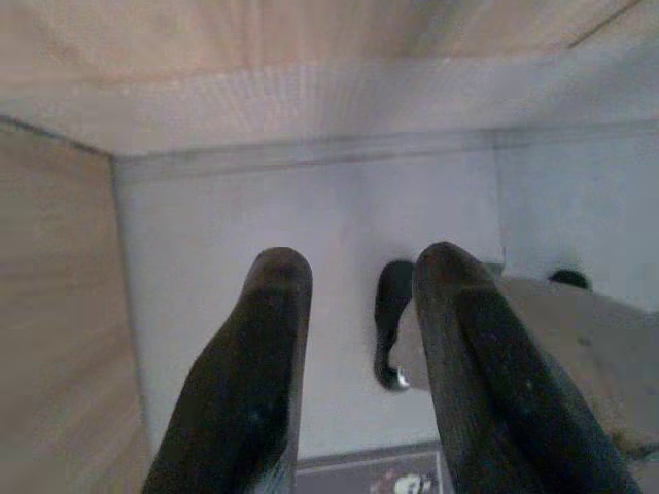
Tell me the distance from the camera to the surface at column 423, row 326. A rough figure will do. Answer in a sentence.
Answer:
I'd say 10 centimetres.
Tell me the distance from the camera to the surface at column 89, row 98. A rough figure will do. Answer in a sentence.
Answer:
I'd say 34 centimetres.
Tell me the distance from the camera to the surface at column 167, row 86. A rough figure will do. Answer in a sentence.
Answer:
I'd say 33 centimetres.
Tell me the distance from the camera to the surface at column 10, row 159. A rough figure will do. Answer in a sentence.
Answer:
I'd say 39 centimetres.
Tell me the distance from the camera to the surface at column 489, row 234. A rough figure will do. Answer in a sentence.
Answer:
I'd say 63 centimetres.
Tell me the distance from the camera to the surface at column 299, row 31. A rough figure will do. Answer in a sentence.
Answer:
I'd say 27 centimetres.
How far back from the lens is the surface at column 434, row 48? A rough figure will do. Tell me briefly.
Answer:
Estimated at 31 centimetres.
